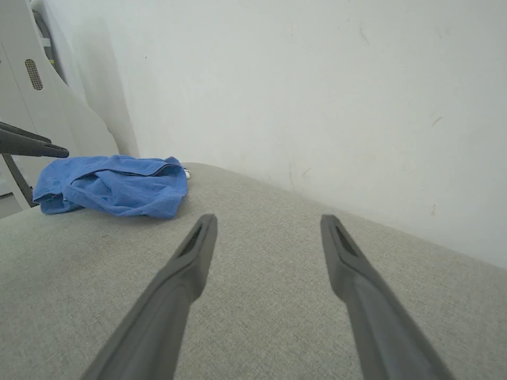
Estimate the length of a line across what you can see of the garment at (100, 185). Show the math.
Physical size ≈ 20.7 cm
Opposite edges: (37, 183), (186, 188)
Size in the image = √((186 - 37)² + (188 - 183)²) = 149 px
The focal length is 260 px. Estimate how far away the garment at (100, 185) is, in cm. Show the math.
Depth = focal length · physical size / size in the image = 260 · 20.7 / 149 = 36.1 cm
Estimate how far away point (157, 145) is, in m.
0.92
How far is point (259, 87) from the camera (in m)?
0.52
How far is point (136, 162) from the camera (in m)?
0.43
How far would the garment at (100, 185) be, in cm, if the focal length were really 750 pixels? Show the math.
Depth = focal length · physical size / size in the image = 750 · 20.7 / 149 = 104.2 cm
